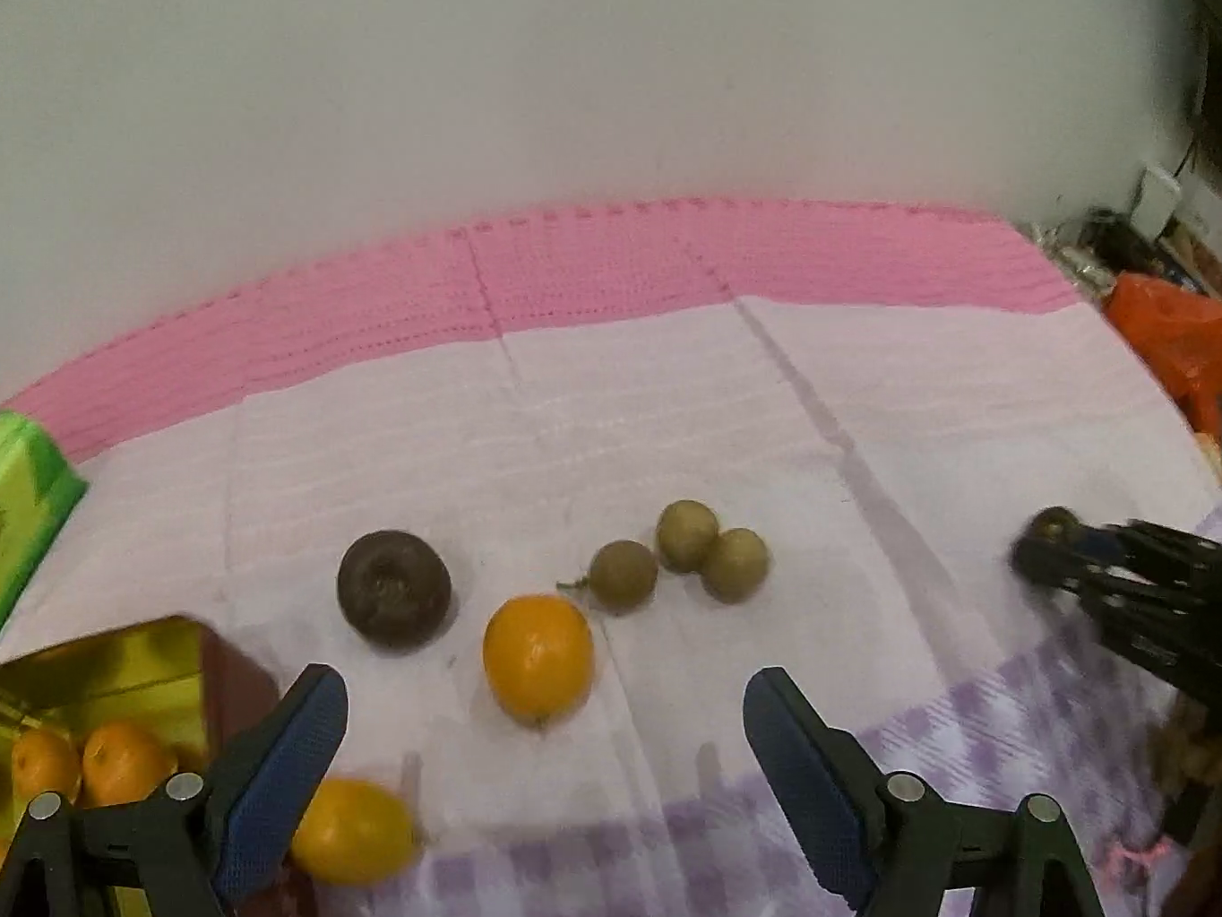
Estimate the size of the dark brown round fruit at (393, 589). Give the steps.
Physical size: about 4.2 cm
Edge pixels: (340, 562), (445, 615)
Size in the image = sqrt((445 - 340)^2 + (615 - 562)^2) = 118 px
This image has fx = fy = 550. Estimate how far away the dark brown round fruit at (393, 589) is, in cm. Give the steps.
Depth = focal length * physical size / size in the image = 550 * 4.2 / 118 = 19.6 cm
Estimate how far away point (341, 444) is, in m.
0.255
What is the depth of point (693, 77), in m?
0.302
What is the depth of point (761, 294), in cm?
31.4
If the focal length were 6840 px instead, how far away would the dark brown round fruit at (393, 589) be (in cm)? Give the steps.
Depth = focal length * physical size / size in the image = 6840 * 4.2 / 118 = 243.5 cm
